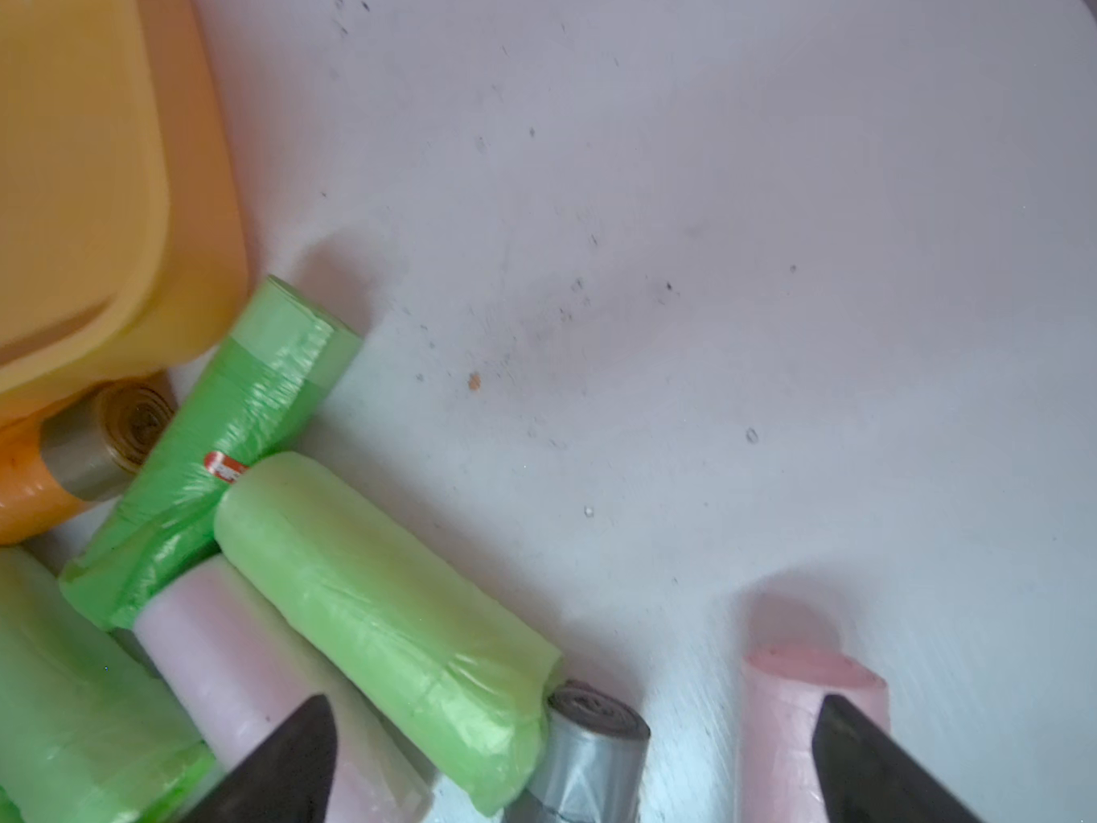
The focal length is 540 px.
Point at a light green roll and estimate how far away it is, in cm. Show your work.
Position in the image: (447, 661)
Opposite edges: (253, 469), (541, 752)
Span in pixels = √((541 - 253)² + (752 - 469)²) = 404 px
Actual span ≈ 15.2 cm
Distance = focal length · actual span / span in pixels = 540 · 15.2 / 404 = 20.3 cm
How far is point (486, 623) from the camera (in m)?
0.211
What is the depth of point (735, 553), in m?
0.234
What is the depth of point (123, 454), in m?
0.232
